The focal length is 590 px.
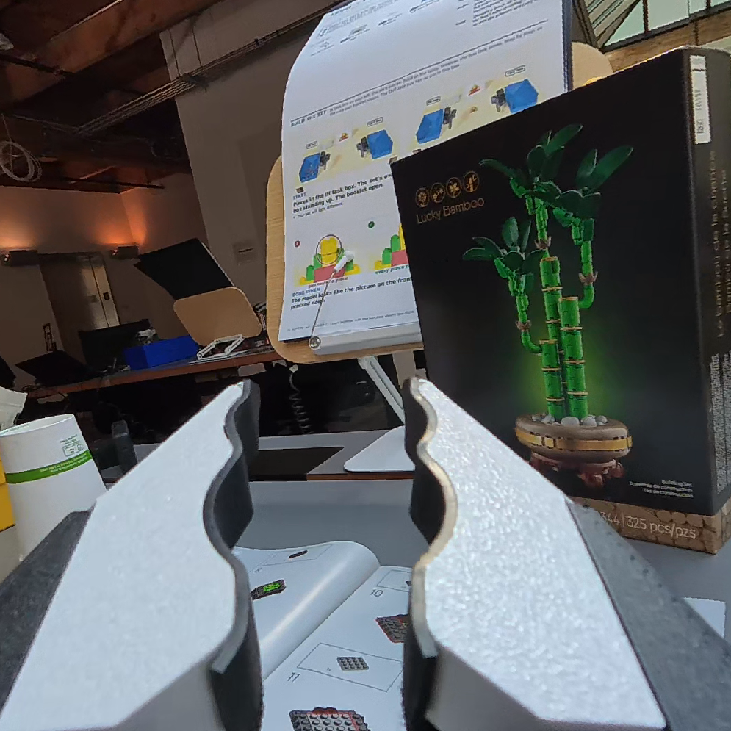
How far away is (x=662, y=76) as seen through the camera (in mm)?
304

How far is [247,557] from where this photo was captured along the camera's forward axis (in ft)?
1.450

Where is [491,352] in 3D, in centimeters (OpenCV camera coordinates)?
(8.4, -0.5, 40.9)

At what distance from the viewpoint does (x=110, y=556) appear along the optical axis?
0.261 ft

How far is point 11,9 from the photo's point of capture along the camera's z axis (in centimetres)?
472.9

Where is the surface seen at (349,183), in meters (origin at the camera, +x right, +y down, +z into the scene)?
(-0.018, -0.171, 0.602)

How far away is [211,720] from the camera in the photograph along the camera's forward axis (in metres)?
0.066

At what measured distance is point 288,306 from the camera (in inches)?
24.19

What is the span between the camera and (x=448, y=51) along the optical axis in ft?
1.868

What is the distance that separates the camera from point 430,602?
7.4 centimetres

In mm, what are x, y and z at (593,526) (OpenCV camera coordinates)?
(34, 25, 89)

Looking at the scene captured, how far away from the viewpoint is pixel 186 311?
247.4 centimetres
